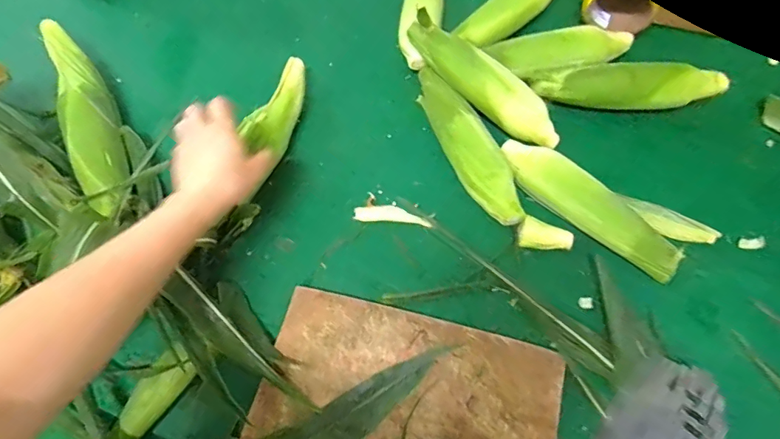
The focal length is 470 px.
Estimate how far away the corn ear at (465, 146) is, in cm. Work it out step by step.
Edges: (426, 68), (514, 225)
Actual size: about 22.3 cm
Size in the image = sqrt((514 - 426)^2 + (225 - 68)^2) = 180 px
Depth = focal length * actual size / size in the image = 470 * 22.3 / 180 = 58.2 cm
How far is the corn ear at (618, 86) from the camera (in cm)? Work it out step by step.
Edges: (530, 84), (730, 84)
Actual size: about 25.6 cm
Size in the image = 730 - 530 = 200 px
Depth = focal length * actual size / size in the image = 470 * 25.6 / 200 = 60.2 cm
